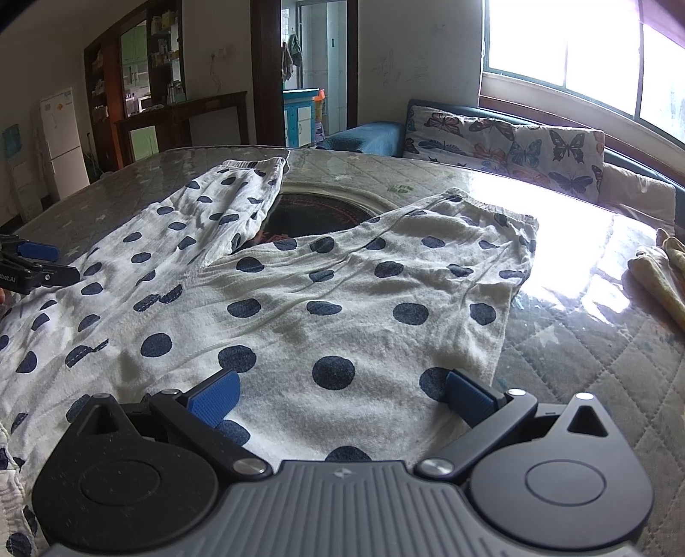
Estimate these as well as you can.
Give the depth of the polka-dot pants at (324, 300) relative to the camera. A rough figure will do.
21 cm
